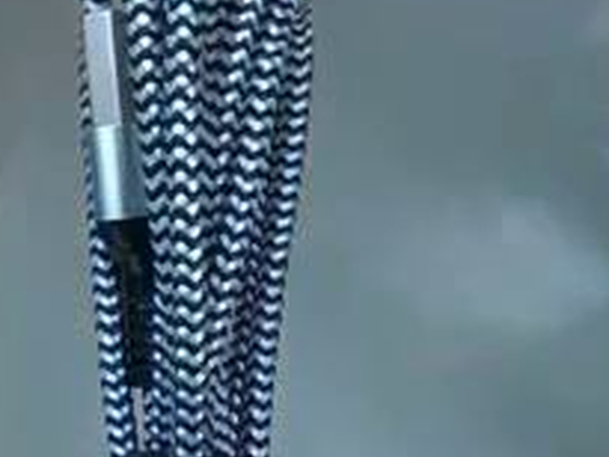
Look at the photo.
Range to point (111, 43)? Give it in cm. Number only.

11

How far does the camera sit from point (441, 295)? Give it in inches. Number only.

7

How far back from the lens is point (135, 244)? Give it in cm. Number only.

11

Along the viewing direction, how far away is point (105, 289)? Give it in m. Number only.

0.11

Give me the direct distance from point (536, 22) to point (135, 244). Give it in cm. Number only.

8

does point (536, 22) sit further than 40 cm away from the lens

nope

